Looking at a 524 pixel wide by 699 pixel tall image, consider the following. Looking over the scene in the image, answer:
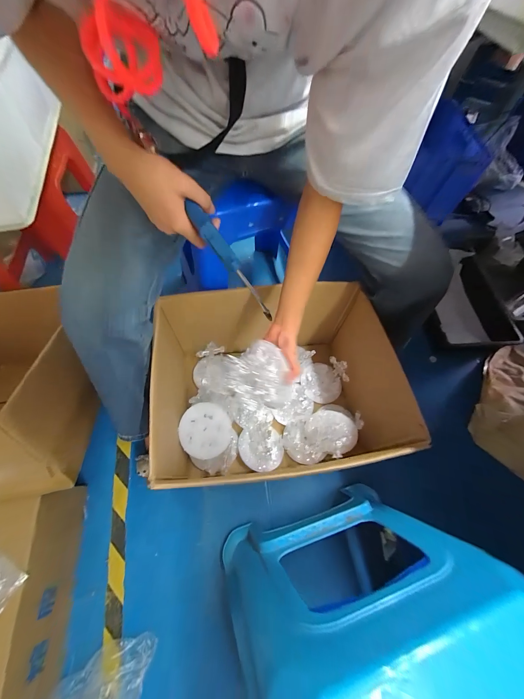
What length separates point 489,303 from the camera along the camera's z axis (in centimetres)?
95.6

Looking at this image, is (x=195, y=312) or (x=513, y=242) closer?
(x=195, y=312)

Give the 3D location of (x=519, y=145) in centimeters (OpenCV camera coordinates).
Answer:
(133.3, -105.6, 134.6)

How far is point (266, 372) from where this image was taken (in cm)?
47.6

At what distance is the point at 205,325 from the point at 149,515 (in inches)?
20.31

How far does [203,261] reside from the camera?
0.60m

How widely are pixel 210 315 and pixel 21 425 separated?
41.9 centimetres

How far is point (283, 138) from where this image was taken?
0.41 m

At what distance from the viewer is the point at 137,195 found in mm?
301

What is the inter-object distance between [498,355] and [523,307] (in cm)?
24.5

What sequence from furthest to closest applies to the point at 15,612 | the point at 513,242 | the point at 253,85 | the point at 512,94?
the point at 512,94
the point at 513,242
the point at 15,612
the point at 253,85

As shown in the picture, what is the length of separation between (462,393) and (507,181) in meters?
1.29

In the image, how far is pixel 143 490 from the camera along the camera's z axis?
696 millimetres

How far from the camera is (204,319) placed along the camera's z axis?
26.78 inches

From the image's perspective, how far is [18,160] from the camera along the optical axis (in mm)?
472

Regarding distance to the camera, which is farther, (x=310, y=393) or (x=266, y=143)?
(x=310, y=393)

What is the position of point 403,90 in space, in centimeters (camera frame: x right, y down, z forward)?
(11.2, -20.5, 20.6)

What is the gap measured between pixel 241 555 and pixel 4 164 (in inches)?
33.93

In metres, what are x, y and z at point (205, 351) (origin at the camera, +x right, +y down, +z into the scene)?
(-0.161, 0.006, 0.741)

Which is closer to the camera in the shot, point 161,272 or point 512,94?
point 161,272

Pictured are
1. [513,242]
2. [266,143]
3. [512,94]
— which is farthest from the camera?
[512,94]

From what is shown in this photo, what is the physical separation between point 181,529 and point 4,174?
0.82 meters

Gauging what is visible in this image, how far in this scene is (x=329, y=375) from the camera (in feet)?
2.65
